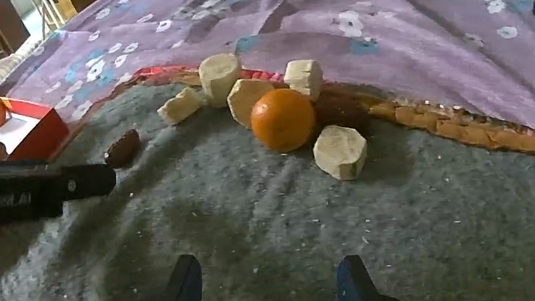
In image terms, the vertical direction the orange fruit at pixel (281,118) must move to reach the purple flowered cloth at pixel (434,42) is up.
In this photo, the way the brown fruit at pixel (125,148) must go, left or right, to reach the purple flowered cloth at pixel (434,42) is right.
Left/right direction to push the brown fruit at pixel (125,148) to the orange fruit at pixel (281,118): right.
The brown fruit at pixel (125,148) is the target; the vertical direction the purple flowered cloth at pixel (434,42) needs to travel in the image is down.
